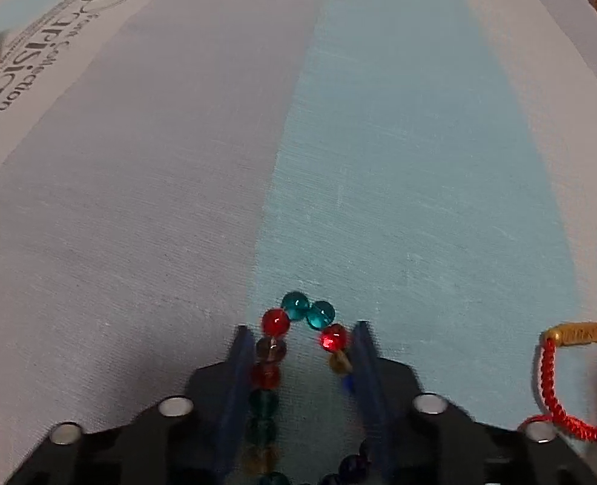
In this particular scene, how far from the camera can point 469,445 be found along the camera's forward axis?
0.196ft

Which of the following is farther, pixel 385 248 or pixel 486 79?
pixel 486 79

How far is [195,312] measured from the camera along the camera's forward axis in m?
0.12

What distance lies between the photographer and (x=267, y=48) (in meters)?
0.21

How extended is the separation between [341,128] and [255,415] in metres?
0.13

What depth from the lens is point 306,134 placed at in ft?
0.56

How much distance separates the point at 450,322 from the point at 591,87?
30.5 cm

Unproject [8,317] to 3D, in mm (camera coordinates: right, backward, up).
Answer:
(-119, -117, -30)

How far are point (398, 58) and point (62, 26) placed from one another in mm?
284

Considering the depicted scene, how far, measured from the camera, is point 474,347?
0.12 m

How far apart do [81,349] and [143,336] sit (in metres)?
0.03

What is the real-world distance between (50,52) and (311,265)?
0.27 meters

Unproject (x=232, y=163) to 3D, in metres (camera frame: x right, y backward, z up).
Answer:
(-0.029, -0.159, 0.035)

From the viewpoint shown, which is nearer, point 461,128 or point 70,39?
point 461,128

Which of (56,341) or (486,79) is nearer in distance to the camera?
(56,341)

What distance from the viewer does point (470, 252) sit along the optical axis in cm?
14.3

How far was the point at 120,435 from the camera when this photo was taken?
2.69 inches

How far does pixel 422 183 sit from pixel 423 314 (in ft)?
0.21

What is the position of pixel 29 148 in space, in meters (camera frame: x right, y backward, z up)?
(-0.148, -0.162, 0.053)

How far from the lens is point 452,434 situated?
0.208ft

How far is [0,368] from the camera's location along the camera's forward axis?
0.11 meters

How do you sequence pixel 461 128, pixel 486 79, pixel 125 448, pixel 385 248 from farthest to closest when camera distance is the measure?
pixel 486 79 > pixel 461 128 > pixel 385 248 > pixel 125 448

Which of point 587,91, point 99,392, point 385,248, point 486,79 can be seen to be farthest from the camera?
point 587,91
